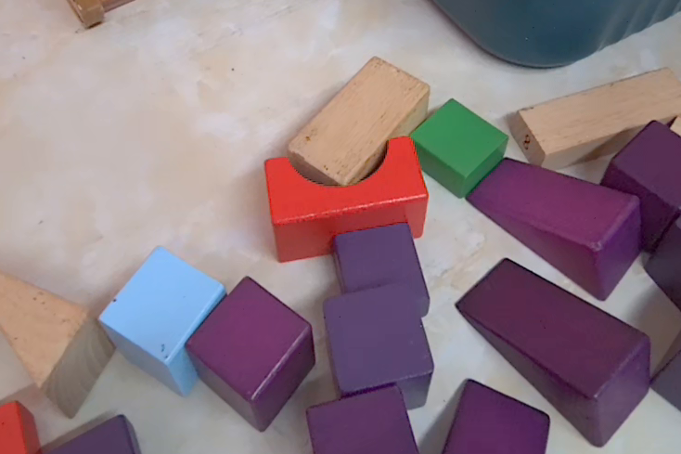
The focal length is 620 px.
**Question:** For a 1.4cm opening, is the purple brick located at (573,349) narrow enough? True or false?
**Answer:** False.

